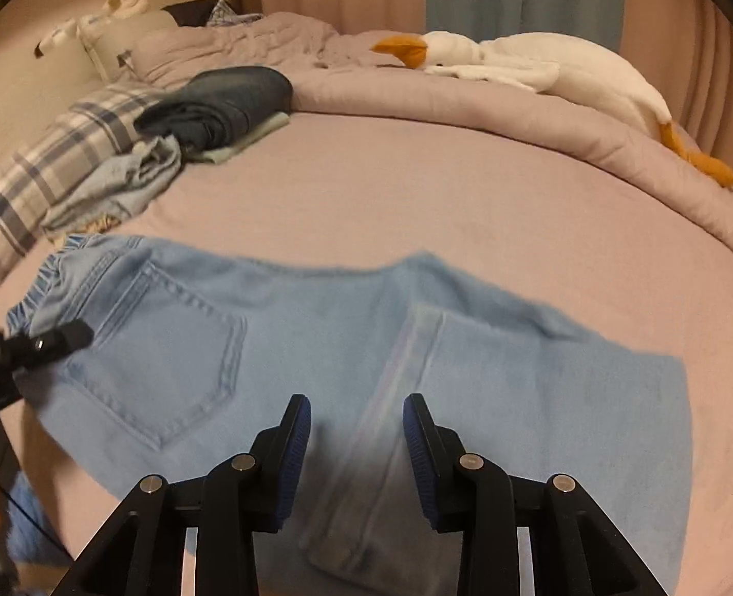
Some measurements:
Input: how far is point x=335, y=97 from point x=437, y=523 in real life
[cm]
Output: 57.1 centimeters
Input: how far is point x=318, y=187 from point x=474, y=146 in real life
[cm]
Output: 24.6 centimeters
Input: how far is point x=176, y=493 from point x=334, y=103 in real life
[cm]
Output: 56.2 centimeters
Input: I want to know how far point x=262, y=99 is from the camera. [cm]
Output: 40.9 centimeters
